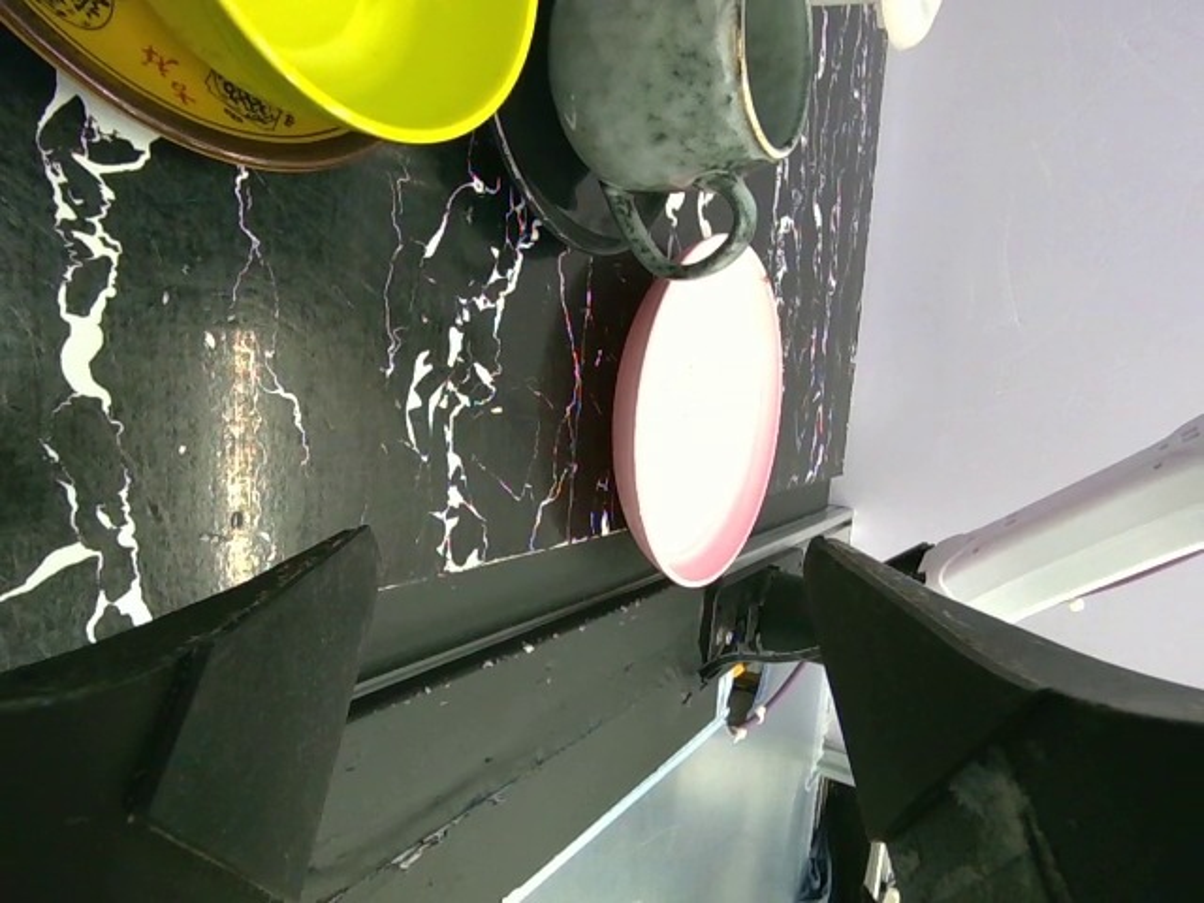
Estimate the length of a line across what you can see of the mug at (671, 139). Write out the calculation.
True size ≈ 9.1 cm
Endpoints: (569, 139), (798, 139)
Size in pixels = 798 - 569 = 229 px
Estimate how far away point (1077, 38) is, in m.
0.70
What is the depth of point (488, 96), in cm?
19.4
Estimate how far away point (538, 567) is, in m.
0.34
